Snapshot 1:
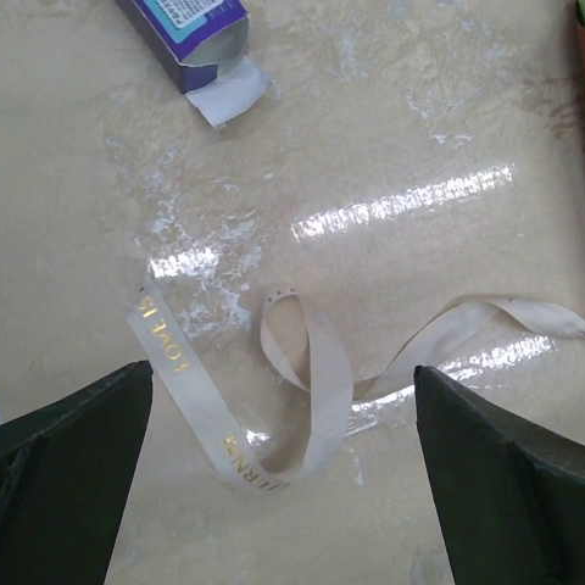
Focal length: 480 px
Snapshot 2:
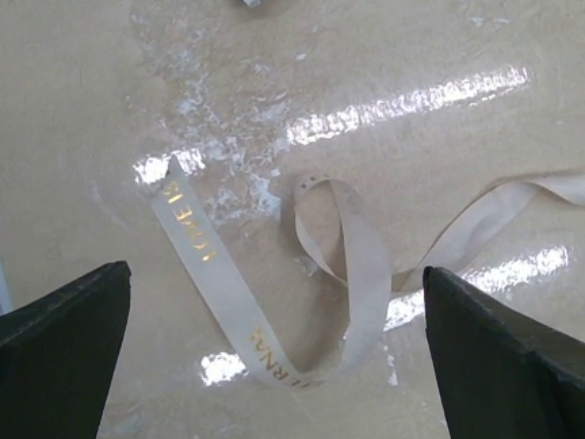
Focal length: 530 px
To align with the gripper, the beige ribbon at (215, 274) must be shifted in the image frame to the right.
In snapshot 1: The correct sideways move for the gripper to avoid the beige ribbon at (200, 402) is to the right.
